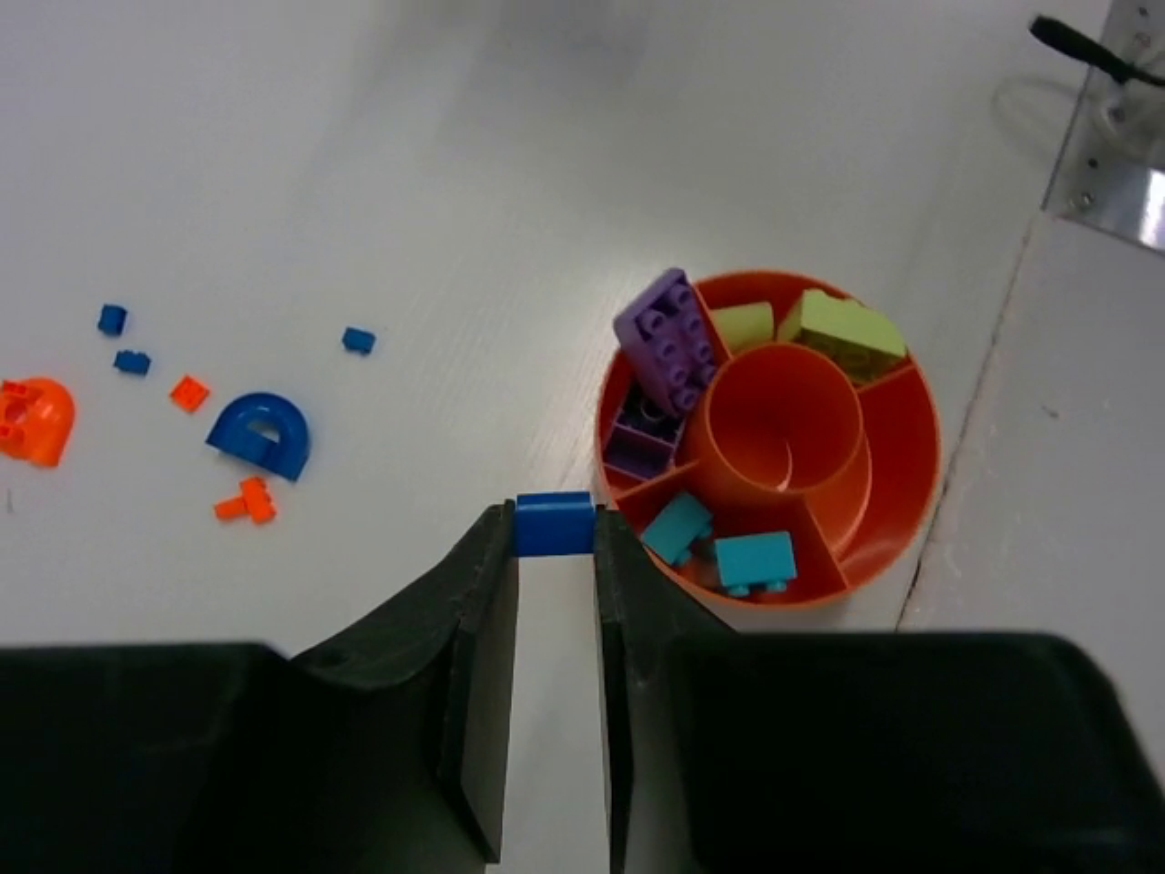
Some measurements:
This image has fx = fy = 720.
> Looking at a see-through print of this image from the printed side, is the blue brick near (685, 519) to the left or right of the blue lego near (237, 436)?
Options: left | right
right
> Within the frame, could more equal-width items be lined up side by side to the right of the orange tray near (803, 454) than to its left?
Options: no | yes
no
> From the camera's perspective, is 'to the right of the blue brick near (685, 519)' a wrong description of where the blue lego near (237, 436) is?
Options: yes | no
yes
